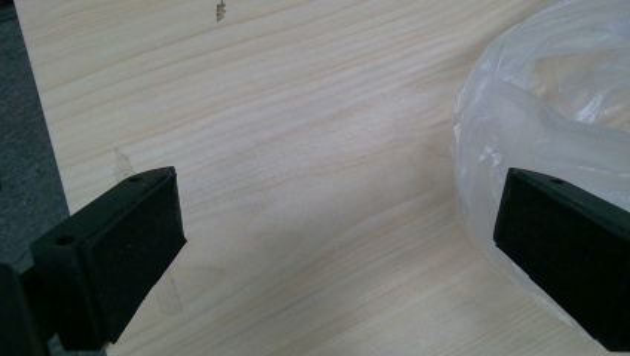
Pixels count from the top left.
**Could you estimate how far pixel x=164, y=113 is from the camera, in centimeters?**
17.5

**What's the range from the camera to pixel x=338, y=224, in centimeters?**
16.1

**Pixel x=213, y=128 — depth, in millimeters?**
174

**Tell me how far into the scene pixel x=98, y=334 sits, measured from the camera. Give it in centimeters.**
6.1

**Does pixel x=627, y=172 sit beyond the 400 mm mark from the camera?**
No

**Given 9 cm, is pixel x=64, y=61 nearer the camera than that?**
No

